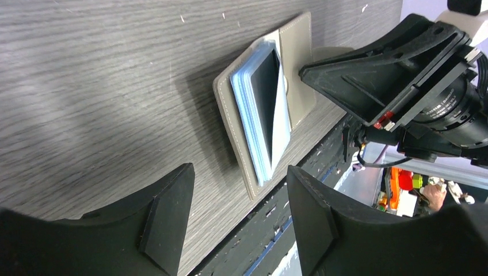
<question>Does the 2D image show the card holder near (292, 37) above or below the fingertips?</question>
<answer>above</answer>
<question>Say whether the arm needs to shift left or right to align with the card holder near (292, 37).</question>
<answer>right</answer>
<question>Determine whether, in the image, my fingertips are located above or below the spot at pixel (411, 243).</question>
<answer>above</answer>
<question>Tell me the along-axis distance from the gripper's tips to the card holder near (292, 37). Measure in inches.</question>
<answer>about 5.2in</answer>
